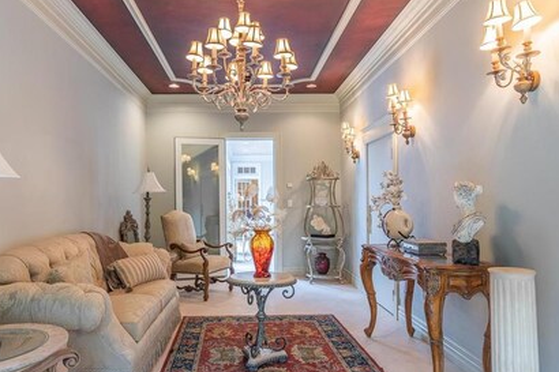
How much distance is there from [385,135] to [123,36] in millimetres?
3055

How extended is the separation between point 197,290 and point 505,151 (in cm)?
423

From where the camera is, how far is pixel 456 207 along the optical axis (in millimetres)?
3259

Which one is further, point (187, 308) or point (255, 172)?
point (255, 172)

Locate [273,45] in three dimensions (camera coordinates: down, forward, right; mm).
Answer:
(-1615, 4721, -77)

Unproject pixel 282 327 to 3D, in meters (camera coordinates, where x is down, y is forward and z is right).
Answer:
(1.38, 4.08, 0.03)

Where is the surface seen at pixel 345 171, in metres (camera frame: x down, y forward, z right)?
(-0.24, 6.69, 1.05)

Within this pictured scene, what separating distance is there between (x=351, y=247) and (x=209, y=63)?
13.1ft

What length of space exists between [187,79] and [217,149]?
139cm

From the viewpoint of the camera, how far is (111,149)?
5.01 m

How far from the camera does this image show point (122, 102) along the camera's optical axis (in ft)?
18.0

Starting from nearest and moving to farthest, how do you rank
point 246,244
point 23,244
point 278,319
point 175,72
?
point 23,244 → point 278,319 → point 175,72 → point 246,244

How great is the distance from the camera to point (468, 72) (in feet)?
9.95

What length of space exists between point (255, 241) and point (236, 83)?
1405mm

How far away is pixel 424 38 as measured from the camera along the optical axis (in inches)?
147

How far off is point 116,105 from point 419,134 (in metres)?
3.70

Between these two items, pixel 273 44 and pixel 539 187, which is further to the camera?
pixel 273 44

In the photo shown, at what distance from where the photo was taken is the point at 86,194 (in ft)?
13.9

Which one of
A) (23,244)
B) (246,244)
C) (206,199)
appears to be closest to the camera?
(23,244)

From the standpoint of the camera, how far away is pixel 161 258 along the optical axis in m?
4.51

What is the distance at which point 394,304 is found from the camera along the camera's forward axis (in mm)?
4458

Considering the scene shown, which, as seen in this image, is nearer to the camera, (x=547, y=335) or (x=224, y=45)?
(x=547, y=335)

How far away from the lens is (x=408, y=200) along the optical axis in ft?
13.6
